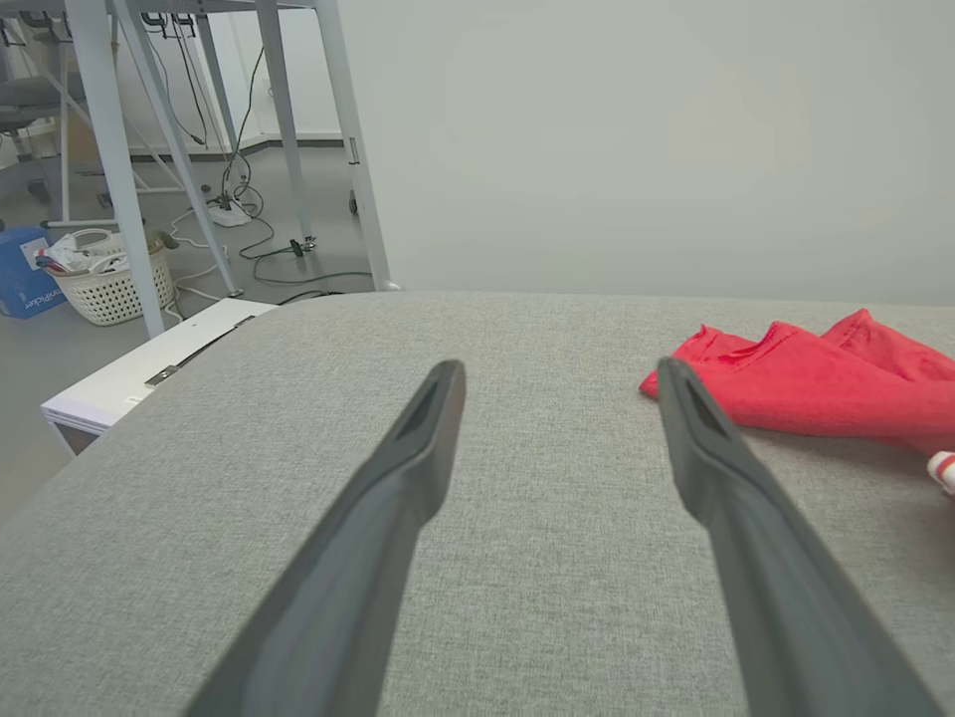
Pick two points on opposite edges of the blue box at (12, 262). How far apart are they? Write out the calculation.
True size ≈ 21.5 cm
Edges: (2, 231), (30, 315)
Apparent size = √((30 − 2)² + (315 − 231)²) = 89 px
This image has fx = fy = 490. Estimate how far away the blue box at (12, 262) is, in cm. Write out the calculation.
Depth = focal length × true size / apparent size = 490 × 21.5 / 89 = 118.4 cm
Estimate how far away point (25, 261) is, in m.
1.157
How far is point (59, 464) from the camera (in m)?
0.779
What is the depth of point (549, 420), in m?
0.296
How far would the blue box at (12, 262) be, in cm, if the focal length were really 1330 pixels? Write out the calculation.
Depth = focal length × true size / apparent size = 1330 × 21.5 / 89 = 321.3 cm
